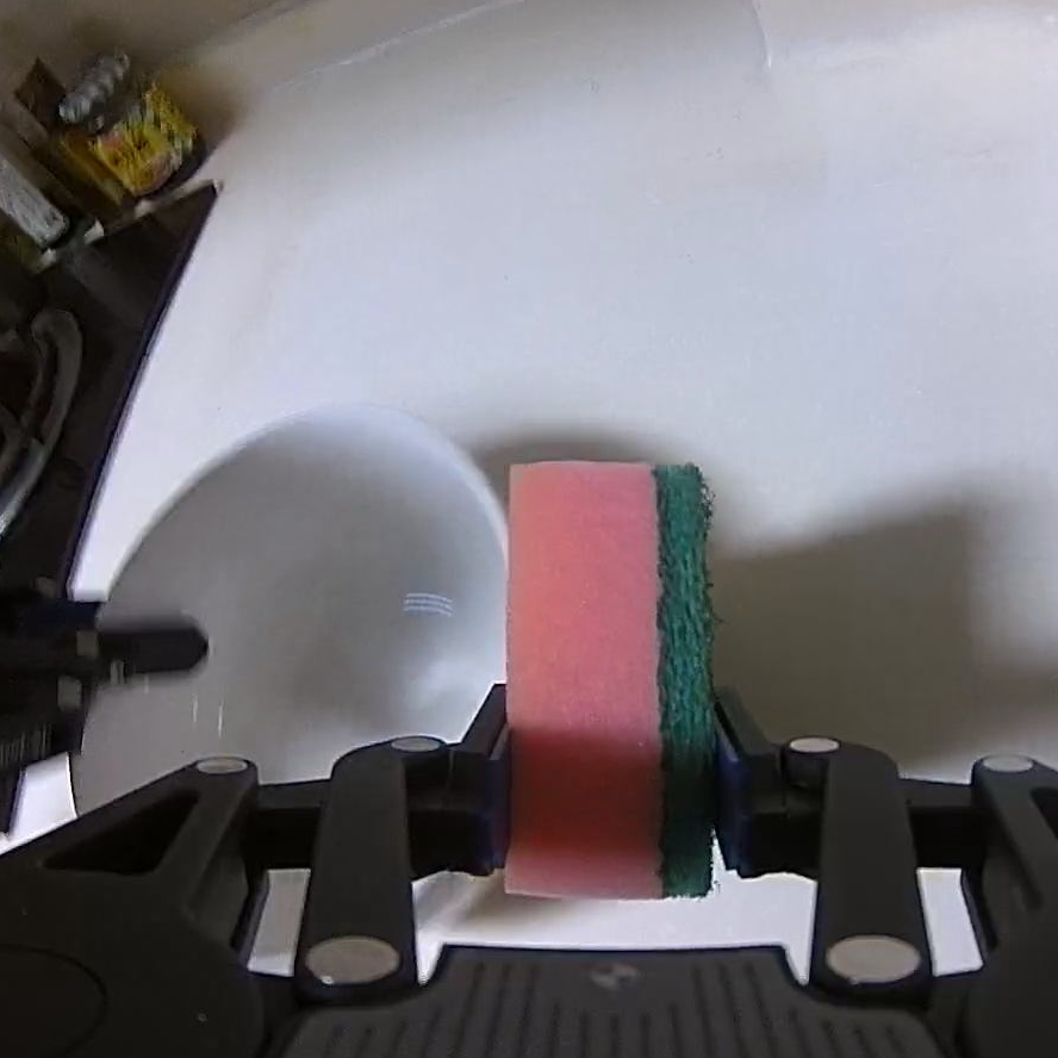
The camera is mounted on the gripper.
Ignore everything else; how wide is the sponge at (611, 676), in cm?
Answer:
2.8 centimetres
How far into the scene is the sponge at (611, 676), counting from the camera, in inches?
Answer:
4.6 inches
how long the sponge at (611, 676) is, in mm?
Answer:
62 millimetres
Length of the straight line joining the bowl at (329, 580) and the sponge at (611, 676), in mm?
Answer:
168 millimetres
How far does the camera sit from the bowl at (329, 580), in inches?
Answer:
10.3 inches
